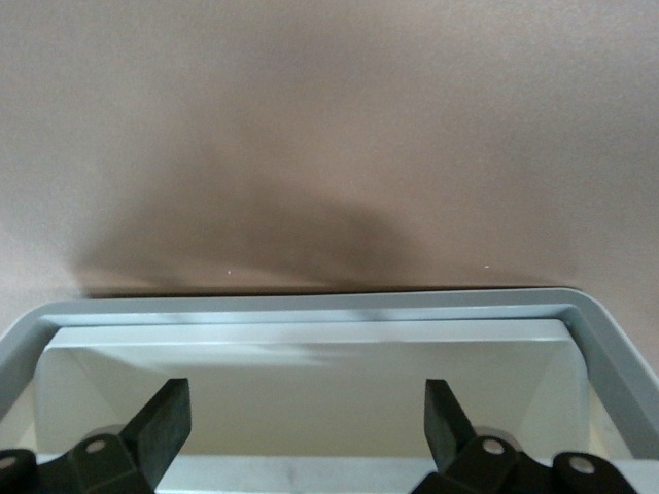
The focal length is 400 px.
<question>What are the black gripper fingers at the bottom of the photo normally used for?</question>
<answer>They are normally used for grasping and holding objects.</answer>
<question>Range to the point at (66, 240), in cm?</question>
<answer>about 19 centimetres</answer>
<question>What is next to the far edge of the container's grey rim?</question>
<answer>A smooth, brownish-beige surface is next to the far edge of the rim.</answer>
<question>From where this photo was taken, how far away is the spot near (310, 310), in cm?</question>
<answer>about 19 centimetres</answer>
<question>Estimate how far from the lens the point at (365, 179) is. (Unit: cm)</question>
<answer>about 16 centimetres</answer>
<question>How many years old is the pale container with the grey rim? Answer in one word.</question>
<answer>Unknown</answer>
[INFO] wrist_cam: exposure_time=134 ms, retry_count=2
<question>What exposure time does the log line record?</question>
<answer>The log line records an exposure time of 134 ms.</answer>
